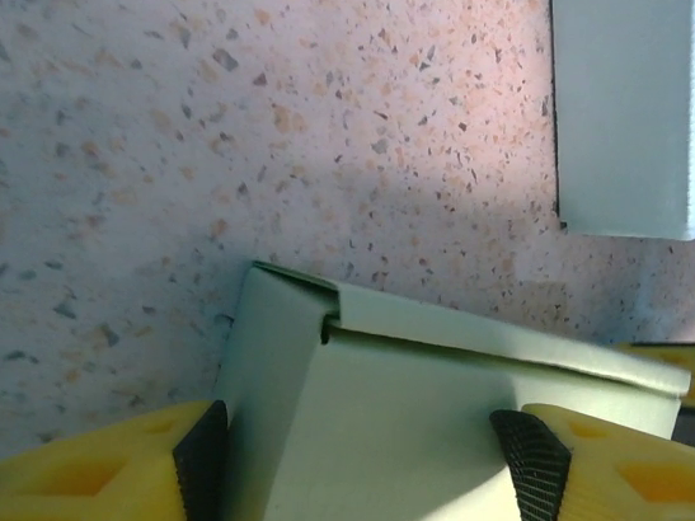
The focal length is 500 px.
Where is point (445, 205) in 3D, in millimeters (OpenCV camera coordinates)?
(26, -15, 132)

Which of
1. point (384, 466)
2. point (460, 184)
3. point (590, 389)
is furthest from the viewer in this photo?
point (460, 184)

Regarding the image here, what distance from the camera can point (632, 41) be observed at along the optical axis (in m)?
0.121

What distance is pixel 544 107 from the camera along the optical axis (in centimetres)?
14.6

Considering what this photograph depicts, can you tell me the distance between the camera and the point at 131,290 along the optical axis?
0.094 meters

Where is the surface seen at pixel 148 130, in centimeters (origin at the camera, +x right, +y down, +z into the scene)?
(-3.6, -2.4, 9.0)

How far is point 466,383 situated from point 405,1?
8.7cm

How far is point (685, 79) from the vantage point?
0.113 meters

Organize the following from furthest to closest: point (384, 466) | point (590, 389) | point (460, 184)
1. point (460, 184)
2. point (590, 389)
3. point (384, 466)

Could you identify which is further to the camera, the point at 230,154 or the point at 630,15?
the point at 630,15

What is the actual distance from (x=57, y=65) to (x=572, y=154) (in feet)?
0.436

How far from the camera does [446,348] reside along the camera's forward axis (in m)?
0.084

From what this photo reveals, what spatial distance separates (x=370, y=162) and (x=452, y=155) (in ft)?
0.087

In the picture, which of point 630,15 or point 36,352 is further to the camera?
point 630,15

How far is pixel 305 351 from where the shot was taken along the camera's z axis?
7.3cm

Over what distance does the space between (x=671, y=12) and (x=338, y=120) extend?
83 millimetres

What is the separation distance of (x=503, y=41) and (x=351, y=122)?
0.180ft

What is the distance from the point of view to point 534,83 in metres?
0.142

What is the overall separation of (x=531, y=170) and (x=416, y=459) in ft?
0.326

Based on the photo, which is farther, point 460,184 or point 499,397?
point 460,184

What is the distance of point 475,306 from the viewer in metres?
0.145

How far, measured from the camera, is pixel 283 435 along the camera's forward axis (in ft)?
0.235

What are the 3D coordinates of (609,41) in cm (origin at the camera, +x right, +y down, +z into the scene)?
(7.0, -5.8, 12.6)
